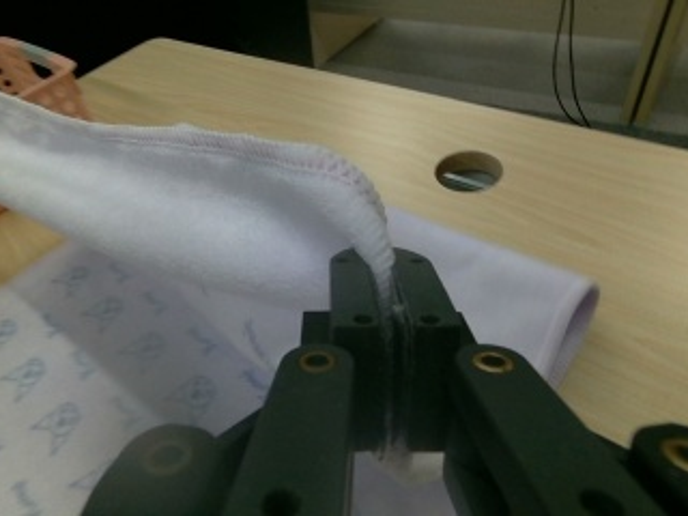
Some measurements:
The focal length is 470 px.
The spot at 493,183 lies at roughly 342 millimeters from the camera.
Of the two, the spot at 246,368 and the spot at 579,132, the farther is the spot at 579,132.
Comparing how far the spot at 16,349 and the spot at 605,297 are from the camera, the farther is the spot at 16,349.
